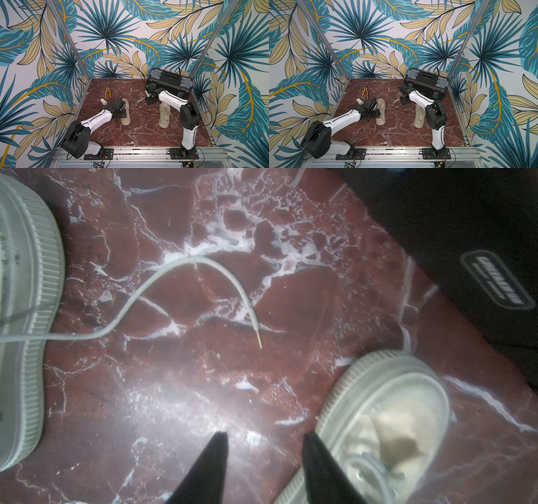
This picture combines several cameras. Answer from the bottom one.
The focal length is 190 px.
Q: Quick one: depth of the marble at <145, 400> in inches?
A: About 7.8 inches
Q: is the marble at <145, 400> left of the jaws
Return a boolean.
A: True
